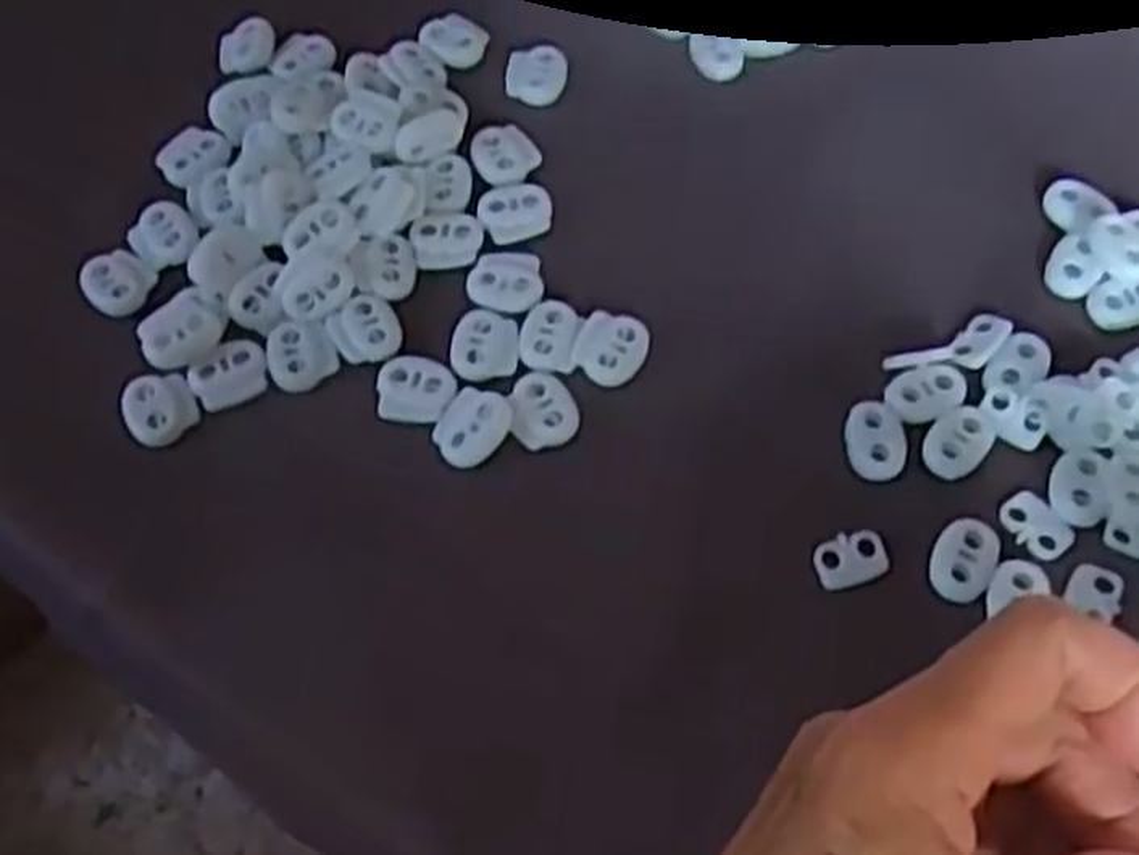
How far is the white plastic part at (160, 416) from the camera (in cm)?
34.4
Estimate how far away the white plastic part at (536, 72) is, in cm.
39.8
